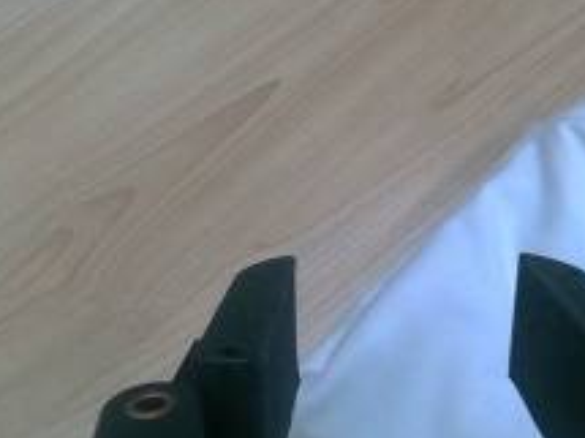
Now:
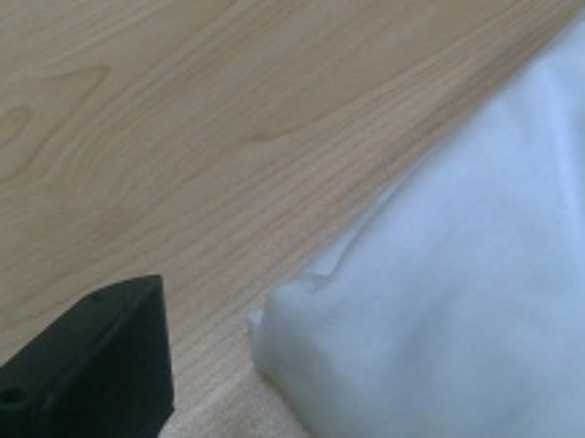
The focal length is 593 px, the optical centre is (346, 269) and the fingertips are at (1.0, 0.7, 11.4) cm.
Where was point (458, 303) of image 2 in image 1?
[424, 393]
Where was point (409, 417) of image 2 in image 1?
out of view
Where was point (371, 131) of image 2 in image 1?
[355, 237]
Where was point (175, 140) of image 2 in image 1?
[192, 251]
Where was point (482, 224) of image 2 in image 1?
[444, 323]
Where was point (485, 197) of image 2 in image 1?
[447, 300]
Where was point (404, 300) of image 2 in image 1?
[381, 392]
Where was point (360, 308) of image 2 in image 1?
[346, 400]
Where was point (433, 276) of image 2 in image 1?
[404, 369]
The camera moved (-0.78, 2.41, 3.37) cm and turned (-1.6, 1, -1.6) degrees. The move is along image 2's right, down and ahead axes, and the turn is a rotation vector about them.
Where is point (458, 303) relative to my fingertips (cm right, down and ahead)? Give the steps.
In image 1: (424, 393)
Lens distortion: small
With the camera's turn undone = (424, 393) rotated by (1.6, -1, 1.6) degrees = (410, 378)
Disparity in y = 378 - 303 = 75 px
Pixels from centre = 378 - 269 = 109 px
Depth = (focal length * move down - pixels from centre * move ahead) / disparity = (593 * 2.41 - 109 * 3.37) / 75 = (1429.13 - 367.33) / 75 = 1061.8 / 75 = 14.2 cm
Right of the camera = (x - centre x) * depth / focal length = (458 - 346) * 14.2 / 593 = 2.7 cm
Down from the camera = (y - centre y) * depth / focal length = (303 - 269) * 14.2 / 593 = 0.8 cm
From the fingertips = (right, down, depth) - fingertips = (2.7, 0.8, 14.2) - (1.0, 0.7, 11.4) = (1.7, 0.1, 2.8) cm
Between the fingers? no
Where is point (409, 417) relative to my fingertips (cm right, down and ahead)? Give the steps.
In image 1: out of view, so can't triangulate
Estimated depth: about 14.0 cm
Right of the camera = (x - centre x) * depth / focal length = (409 - 346) * 14.0 / 593 = 1.5 cm
Down from the camera = (y - centre y) * depth / focal length = (417 - 269) * 14.0 / 593 = 3.5 cm
From the fingertips = (right, down, depth) - fingertips = (1.5, 3.5, 14.0) - (1.0, 0.7, 11.4) = (0.5, 2.8, 2.6) cm
Between the fingers? no
